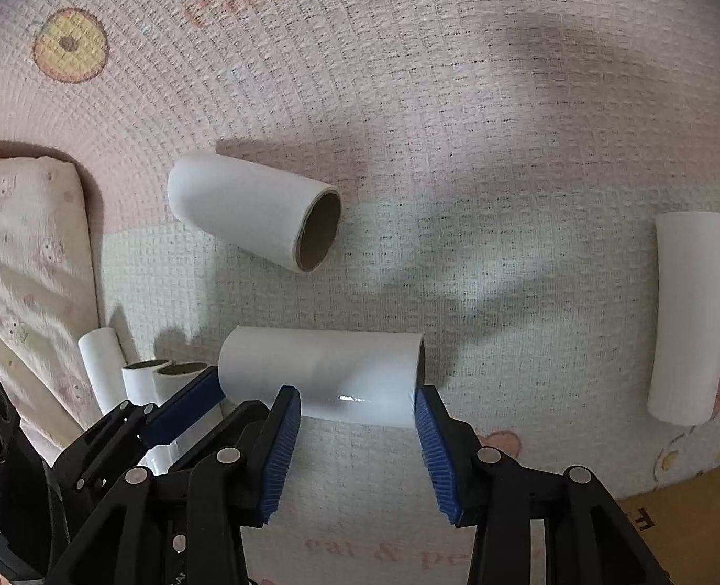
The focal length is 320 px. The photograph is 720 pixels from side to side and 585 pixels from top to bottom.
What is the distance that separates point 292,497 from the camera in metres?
0.142

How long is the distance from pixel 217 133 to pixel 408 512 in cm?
21.2

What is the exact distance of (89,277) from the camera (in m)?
0.198

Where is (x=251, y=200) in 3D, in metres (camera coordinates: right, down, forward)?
(-0.040, -0.034, 0.110)

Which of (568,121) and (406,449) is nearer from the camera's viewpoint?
(568,121)

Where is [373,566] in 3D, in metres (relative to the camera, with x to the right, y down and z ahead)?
(0.008, 0.144, 0.125)

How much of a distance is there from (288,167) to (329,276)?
53 millimetres

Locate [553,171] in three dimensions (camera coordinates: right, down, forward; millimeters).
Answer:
(66, -42, 90)

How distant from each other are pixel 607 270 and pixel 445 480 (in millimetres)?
84

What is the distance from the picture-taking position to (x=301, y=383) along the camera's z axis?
115 millimetres

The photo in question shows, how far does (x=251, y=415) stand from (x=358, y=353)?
0.170ft

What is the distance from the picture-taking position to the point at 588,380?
3.46 inches

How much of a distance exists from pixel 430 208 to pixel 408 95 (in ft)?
0.156

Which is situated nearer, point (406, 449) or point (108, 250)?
point (406, 449)

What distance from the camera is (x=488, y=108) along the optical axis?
9.7 cm

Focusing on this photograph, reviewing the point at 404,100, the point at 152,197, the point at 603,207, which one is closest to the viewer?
the point at 603,207

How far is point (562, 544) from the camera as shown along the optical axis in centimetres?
4.4

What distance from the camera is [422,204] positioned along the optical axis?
0.110 m

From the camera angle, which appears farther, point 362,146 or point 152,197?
point 152,197

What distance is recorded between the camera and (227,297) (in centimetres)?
15.0

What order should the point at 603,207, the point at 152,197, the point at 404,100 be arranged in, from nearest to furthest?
the point at 603,207 → the point at 404,100 → the point at 152,197

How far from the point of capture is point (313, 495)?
0.448 feet

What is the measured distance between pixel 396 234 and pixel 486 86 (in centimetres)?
6.9
